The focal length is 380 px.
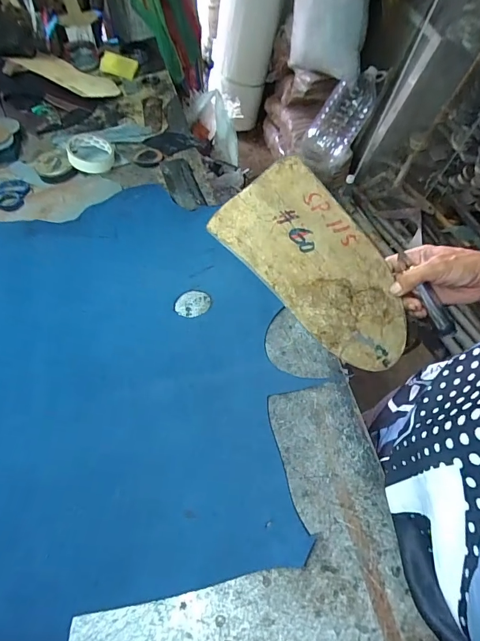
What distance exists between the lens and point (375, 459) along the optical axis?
449 mm

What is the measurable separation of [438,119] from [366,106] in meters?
0.355

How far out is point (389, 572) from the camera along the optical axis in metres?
0.396

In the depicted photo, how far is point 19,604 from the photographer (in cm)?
38.1

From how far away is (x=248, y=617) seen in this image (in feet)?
1.258

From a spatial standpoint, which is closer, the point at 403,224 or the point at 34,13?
the point at 34,13

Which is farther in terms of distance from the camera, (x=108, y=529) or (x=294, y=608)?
(x=108, y=529)

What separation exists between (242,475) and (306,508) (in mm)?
80

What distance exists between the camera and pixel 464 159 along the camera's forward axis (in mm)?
1557

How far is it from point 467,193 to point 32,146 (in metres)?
1.610

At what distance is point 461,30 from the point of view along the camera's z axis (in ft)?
4.372

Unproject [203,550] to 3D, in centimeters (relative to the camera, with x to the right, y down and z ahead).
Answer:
(-3.9, 24.9, 41.3)

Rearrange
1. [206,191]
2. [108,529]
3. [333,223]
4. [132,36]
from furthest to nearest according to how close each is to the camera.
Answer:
1. [132,36]
2. [206,191]
3. [333,223]
4. [108,529]

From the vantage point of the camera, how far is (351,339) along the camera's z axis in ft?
1.518

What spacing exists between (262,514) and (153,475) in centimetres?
13.5

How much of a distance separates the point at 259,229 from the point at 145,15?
32.22 inches

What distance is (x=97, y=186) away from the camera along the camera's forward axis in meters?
0.735

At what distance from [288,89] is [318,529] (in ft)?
6.424

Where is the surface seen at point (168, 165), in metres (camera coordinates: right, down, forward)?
(-0.139, -0.301, 0.738)

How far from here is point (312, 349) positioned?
20.43 inches

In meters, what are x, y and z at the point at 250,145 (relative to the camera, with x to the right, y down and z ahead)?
(0.056, -0.971, 2.109)

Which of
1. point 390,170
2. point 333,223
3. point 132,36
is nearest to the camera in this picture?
point 333,223
